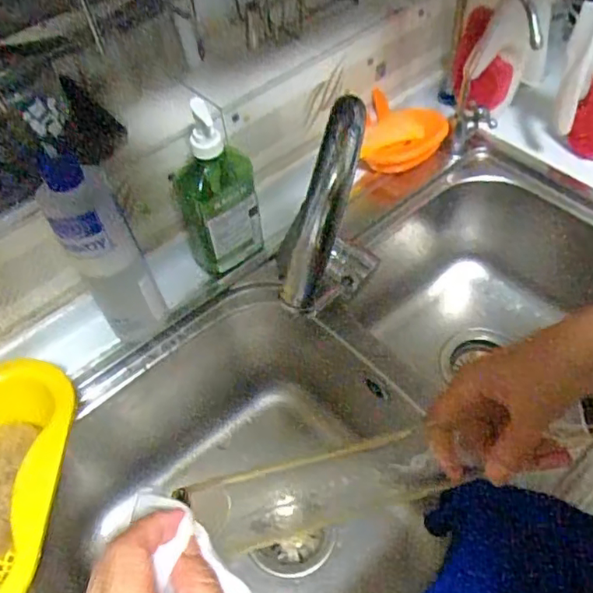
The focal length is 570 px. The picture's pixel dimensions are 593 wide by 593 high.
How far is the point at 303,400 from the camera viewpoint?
30.72 inches

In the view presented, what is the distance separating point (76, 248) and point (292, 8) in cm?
38.9

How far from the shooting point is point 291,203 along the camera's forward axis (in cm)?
73.9

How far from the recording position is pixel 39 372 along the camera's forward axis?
1.701 ft

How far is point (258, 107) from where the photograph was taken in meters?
0.653

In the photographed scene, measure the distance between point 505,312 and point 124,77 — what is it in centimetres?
60.4

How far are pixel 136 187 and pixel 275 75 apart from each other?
0.671 feet

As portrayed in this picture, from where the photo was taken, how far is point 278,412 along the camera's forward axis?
0.778m

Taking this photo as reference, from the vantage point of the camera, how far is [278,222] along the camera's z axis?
2.377 feet

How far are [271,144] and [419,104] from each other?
0.251 m

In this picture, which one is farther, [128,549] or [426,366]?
[426,366]

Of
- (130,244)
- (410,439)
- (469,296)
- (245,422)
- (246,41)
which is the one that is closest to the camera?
(410,439)

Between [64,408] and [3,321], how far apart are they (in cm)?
12.7

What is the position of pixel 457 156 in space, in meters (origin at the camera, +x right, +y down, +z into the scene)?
(0.221, -0.191, 0.779)

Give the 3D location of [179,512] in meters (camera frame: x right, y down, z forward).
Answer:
(-0.059, 0.108, 0.286)

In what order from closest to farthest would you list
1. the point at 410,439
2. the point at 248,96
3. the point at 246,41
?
1. the point at 410,439
2. the point at 248,96
3. the point at 246,41

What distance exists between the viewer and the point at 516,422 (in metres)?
0.381

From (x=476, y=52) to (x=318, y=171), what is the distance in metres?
0.404

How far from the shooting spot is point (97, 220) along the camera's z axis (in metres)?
0.505

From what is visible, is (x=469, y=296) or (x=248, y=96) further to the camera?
(x=469, y=296)

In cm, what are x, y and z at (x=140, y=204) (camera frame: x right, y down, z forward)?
(-16.7, -9.9, 61.1)

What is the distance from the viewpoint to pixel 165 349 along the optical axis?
0.626m

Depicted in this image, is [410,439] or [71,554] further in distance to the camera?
[71,554]
